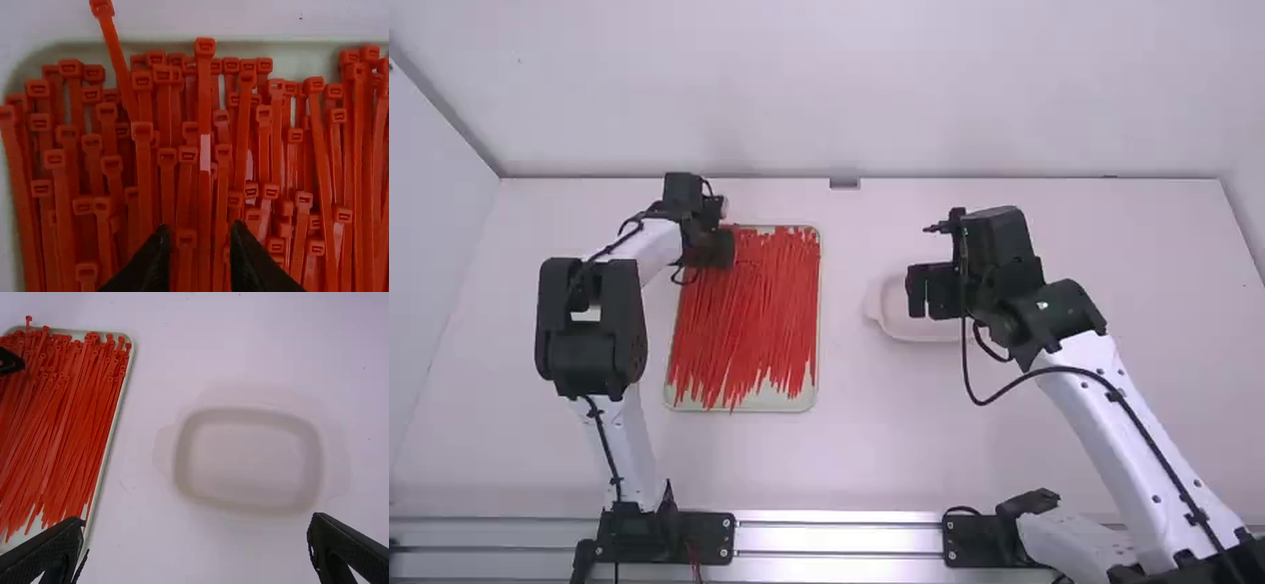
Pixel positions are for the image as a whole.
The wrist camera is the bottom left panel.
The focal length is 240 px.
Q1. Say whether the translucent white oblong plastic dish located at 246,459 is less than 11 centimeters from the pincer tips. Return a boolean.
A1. False

